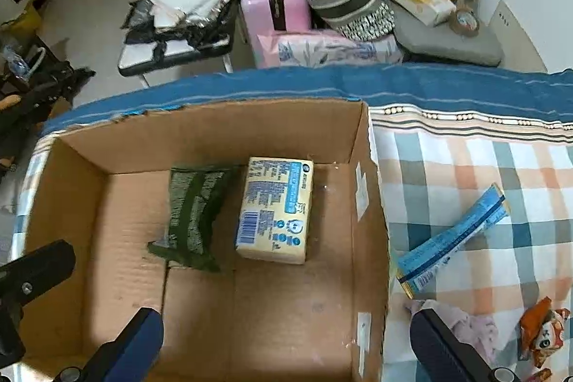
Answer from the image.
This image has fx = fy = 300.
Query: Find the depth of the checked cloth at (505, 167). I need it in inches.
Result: 11.6 inches
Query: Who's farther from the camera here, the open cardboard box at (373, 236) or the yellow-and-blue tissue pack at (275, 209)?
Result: the yellow-and-blue tissue pack
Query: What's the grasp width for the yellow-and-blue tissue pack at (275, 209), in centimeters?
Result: 6.0 centimeters
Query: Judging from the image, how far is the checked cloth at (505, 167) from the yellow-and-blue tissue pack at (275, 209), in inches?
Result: 11.5 inches
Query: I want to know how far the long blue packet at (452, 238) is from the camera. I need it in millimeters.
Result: 272 millimeters
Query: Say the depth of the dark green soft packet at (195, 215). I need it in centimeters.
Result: 26.8 centimeters
